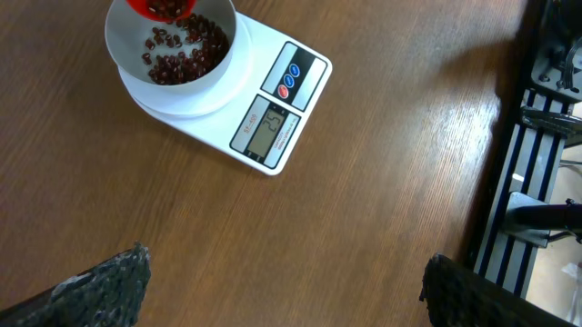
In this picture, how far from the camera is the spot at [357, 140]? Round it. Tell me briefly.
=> 35 cm.
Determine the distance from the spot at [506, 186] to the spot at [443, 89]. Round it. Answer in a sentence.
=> I get 13 cm.
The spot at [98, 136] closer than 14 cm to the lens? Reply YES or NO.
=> NO
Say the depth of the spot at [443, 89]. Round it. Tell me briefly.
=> Somewhere near 36 cm.
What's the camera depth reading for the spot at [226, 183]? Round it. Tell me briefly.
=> Depth: 33 cm.
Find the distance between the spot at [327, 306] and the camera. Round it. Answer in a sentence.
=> I'd estimate 31 cm.
